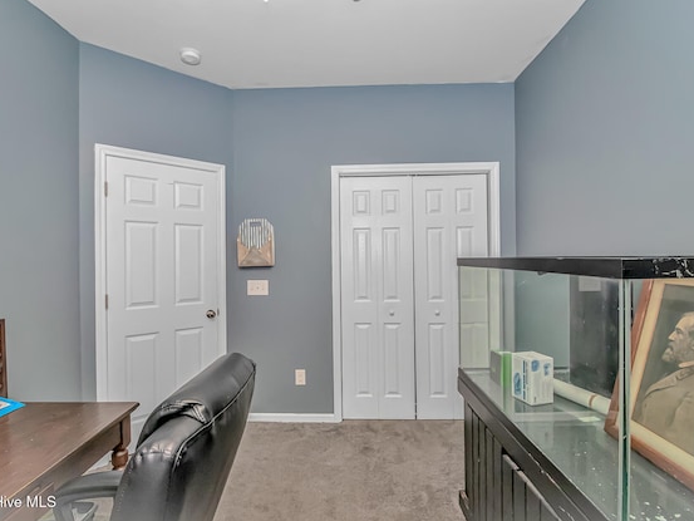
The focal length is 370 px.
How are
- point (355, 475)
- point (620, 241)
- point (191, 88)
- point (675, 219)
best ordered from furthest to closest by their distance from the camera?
point (191, 88)
point (355, 475)
point (620, 241)
point (675, 219)

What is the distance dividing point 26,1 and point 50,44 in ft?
0.69

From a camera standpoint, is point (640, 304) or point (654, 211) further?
point (654, 211)

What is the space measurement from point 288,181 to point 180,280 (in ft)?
3.72

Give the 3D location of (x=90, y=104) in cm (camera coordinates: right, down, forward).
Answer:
(-167, -101, 238)

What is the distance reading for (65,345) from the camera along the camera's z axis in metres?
2.24

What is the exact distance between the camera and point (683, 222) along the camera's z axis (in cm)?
141

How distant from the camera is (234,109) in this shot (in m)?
3.00

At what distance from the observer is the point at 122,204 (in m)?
2.48

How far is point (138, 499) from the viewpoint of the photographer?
735mm

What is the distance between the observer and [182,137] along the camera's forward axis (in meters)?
2.73

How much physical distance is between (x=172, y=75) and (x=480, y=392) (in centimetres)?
288

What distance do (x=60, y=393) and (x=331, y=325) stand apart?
1805 mm

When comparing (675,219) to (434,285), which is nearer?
(675,219)

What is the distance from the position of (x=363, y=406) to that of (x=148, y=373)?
165cm

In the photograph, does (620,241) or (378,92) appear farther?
(378,92)

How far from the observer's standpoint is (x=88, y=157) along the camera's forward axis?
2373 millimetres

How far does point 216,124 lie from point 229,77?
1.21ft

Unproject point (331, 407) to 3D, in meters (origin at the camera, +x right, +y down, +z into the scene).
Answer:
(-0.12, 1.20, 3.01)

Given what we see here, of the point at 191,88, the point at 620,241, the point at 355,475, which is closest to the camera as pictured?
the point at 620,241

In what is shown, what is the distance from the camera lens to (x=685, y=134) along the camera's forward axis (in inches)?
54.7

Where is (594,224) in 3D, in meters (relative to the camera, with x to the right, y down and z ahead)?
(1.31, -0.19, 1.96)

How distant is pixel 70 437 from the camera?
120 cm
